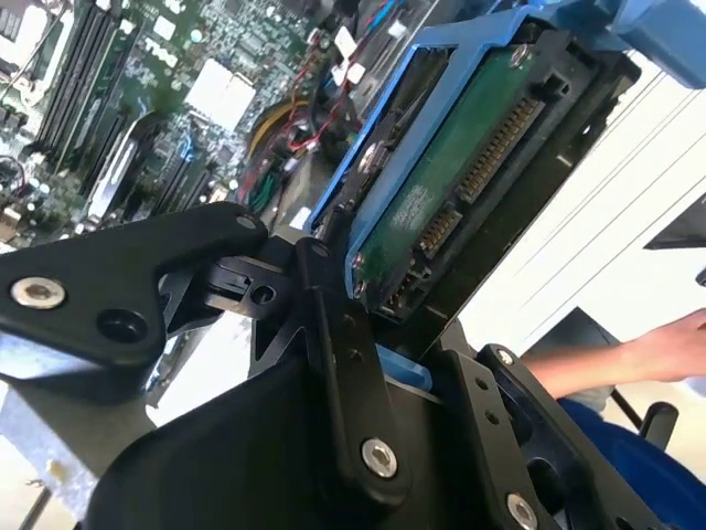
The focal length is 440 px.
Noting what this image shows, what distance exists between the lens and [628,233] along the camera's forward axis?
0.49m

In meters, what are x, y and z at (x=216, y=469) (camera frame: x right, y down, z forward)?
(-0.019, 0.029, 0.061)

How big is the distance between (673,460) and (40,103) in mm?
1101

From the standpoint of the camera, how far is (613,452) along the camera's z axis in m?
0.80

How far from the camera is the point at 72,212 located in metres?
0.42

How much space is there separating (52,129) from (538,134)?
422 millimetres

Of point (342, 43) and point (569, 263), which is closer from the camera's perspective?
point (342, 43)

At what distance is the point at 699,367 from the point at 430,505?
81.1 centimetres

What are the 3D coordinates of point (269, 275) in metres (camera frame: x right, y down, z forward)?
(-0.020, 0.003, 0.106)

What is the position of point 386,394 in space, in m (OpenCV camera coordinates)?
(0.006, 0.024, 0.079)

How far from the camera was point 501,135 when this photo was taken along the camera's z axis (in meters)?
0.10

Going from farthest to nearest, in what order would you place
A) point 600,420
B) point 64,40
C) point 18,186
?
point 600,420
point 18,186
point 64,40

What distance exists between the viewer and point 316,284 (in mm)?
101

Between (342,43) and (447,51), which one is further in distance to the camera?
(342,43)

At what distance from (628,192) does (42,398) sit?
1.766ft

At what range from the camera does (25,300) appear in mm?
63

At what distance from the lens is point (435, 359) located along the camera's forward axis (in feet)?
0.36

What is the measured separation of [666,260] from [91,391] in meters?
0.74

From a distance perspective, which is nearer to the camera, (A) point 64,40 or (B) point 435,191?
(B) point 435,191

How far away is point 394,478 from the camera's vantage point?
0.210ft

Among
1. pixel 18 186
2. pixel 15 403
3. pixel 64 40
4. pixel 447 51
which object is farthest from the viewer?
pixel 18 186

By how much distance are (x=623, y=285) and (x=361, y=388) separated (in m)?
0.69

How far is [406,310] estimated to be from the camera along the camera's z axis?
110mm
